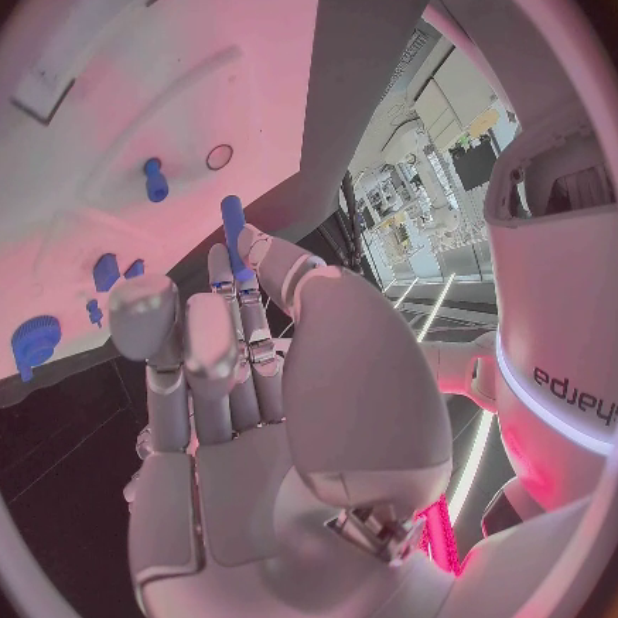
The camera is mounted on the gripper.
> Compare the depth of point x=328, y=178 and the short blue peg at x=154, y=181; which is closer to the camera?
short blue peg at x=154, y=181
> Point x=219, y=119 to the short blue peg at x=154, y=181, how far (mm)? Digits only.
54
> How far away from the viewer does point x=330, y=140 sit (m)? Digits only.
0.209
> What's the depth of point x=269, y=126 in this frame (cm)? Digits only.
13.0
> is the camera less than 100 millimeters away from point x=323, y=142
No
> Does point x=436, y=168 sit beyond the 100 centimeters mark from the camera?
Yes
